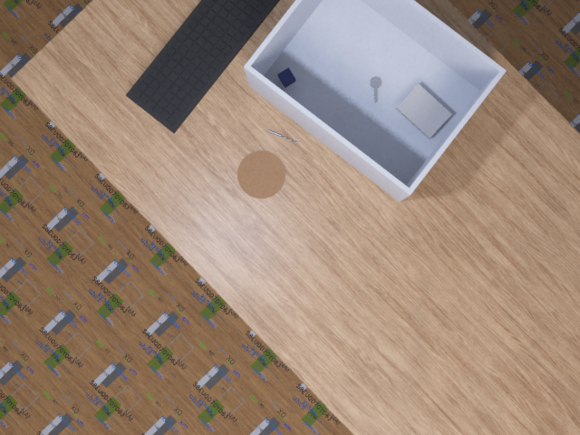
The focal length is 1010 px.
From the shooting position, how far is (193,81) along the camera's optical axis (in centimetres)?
213.9

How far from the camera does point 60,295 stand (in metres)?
3.070

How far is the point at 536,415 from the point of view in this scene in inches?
83.34

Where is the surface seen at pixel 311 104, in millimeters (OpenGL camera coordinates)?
(45, 239, -2148)

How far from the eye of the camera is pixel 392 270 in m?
2.134

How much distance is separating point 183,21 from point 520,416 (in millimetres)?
1094

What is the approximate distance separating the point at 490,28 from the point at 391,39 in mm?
1035

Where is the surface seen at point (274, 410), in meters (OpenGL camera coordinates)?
(-0.048, -0.578, -3.047)

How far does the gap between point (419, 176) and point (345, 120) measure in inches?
11.29

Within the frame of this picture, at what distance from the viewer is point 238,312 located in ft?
7.001

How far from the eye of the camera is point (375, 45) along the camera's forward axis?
2.151 meters

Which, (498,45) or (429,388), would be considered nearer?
(429,388)

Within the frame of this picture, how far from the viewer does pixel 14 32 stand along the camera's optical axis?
310.6 centimetres

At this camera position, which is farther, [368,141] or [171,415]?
[171,415]

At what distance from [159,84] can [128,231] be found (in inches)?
39.89

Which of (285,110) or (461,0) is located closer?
(285,110)

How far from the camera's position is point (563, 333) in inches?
83.60

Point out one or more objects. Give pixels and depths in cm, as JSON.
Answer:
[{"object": "coaster", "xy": [261, 174], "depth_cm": 214.2}, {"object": "box", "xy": [423, 111], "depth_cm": 212.2}]
